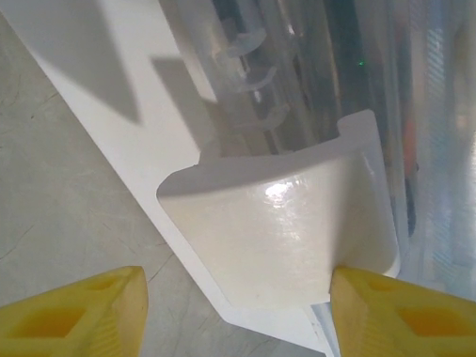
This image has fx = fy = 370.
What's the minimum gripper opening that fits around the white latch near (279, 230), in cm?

Best guess: 4.7 centimeters.

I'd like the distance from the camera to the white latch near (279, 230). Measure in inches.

The depth is 3.3 inches.

